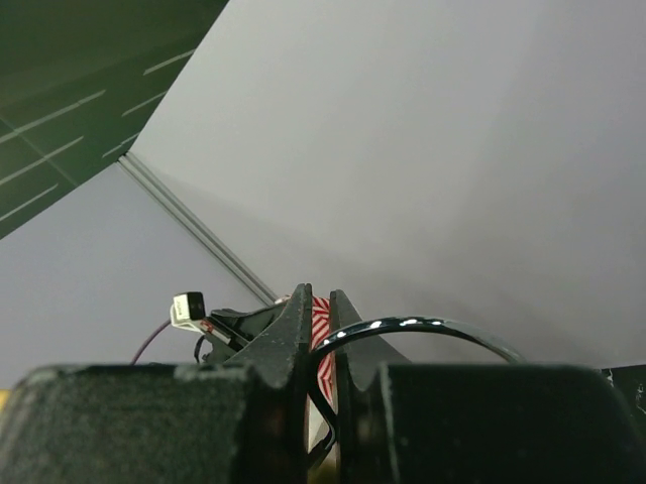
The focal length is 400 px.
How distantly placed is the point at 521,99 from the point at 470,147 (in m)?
0.09

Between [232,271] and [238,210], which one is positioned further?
[232,271]

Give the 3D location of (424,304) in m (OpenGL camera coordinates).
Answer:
(0.207, -0.122, -0.839)

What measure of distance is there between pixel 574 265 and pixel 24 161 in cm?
320.2

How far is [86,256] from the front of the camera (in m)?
0.80

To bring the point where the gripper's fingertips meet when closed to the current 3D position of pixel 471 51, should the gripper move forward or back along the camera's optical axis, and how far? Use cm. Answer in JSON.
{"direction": "forward", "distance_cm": 36.9}

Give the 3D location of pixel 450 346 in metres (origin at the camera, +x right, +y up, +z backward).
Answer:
(0.280, -0.226, -0.891)

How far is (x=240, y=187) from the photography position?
0.83 metres

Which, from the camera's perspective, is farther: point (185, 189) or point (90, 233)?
point (185, 189)

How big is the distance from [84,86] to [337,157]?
2.54 m

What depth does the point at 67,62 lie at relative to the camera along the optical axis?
2249 millimetres

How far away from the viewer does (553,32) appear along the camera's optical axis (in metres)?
0.47

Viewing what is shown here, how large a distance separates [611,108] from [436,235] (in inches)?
12.42

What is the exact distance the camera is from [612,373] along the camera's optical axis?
0.74 m

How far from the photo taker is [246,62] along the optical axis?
2.130ft

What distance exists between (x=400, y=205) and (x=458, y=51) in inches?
10.48

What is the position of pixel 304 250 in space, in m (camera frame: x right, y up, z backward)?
(-0.050, -0.009, -0.880)

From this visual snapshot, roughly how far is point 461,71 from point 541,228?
0.924 ft

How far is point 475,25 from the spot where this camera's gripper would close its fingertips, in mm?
499

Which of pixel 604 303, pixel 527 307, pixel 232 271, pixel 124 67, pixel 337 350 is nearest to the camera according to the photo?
pixel 337 350

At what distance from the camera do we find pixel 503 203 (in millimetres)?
631

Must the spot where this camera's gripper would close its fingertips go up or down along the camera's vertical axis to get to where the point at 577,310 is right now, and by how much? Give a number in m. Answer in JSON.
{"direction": "down", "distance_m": 0.095}

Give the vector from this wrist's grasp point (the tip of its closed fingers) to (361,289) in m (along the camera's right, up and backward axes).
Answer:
(0.080, -0.078, -0.737)

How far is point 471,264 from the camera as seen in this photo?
28.69 inches

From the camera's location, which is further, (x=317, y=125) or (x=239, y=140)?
(x=239, y=140)

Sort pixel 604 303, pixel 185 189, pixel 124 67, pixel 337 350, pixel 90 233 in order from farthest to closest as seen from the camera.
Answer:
pixel 124 67, pixel 185 189, pixel 90 233, pixel 604 303, pixel 337 350

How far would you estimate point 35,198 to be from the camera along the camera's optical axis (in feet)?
9.84
